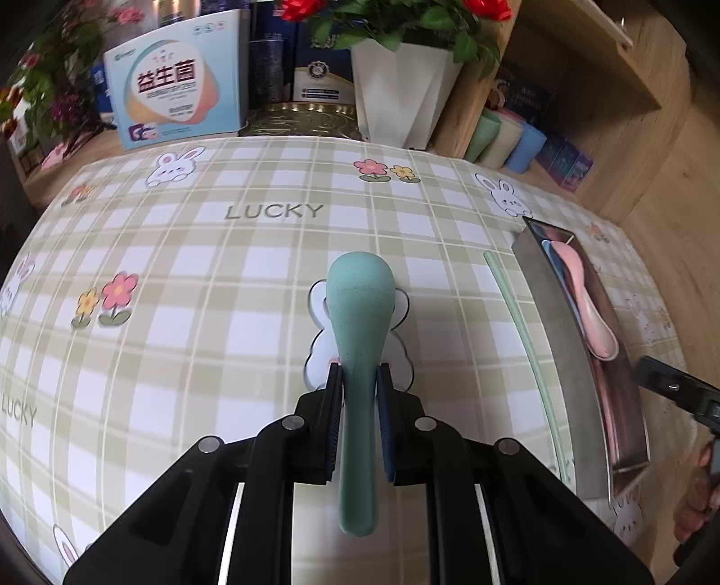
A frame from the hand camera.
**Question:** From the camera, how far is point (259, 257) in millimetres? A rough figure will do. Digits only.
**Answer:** 209

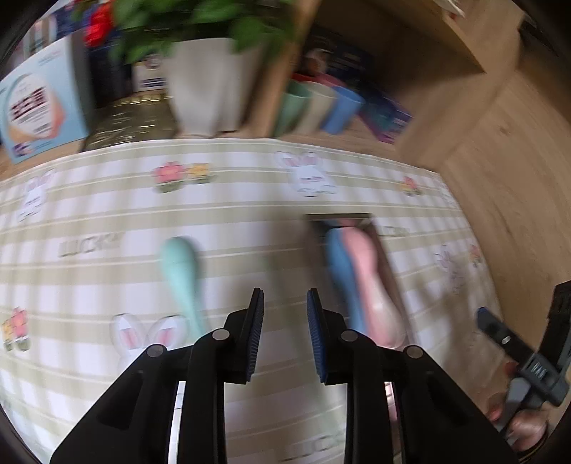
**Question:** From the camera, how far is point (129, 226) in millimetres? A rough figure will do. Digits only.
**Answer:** 202

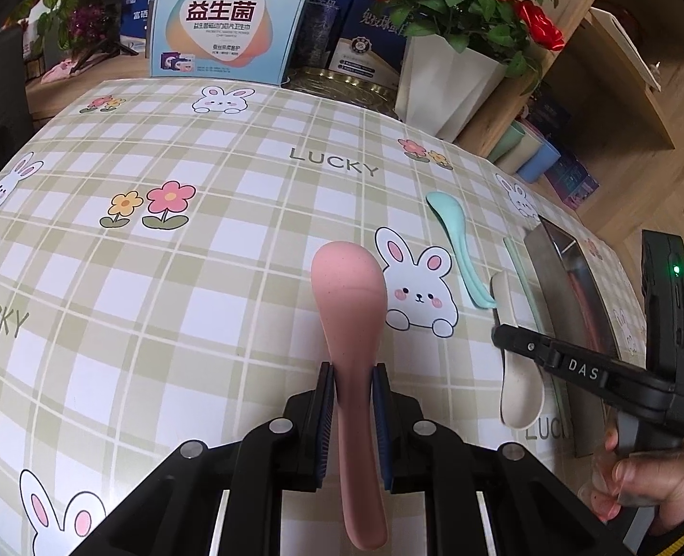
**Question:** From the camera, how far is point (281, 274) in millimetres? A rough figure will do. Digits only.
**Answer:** 191

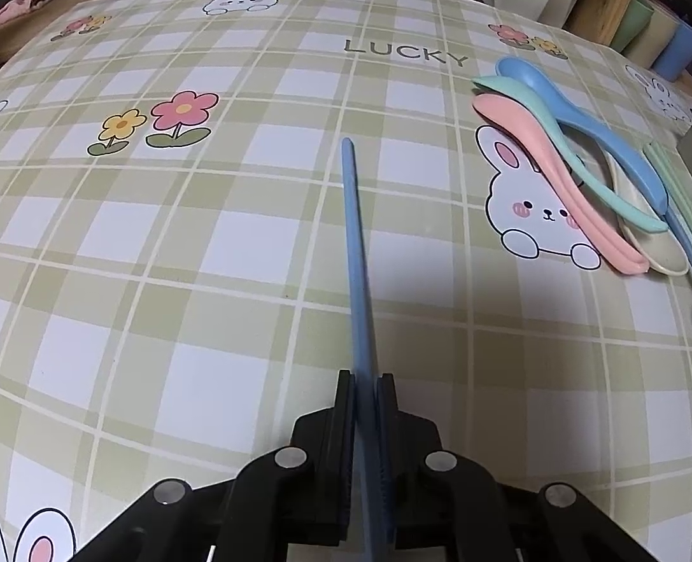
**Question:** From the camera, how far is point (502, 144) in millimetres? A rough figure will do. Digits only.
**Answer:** 201

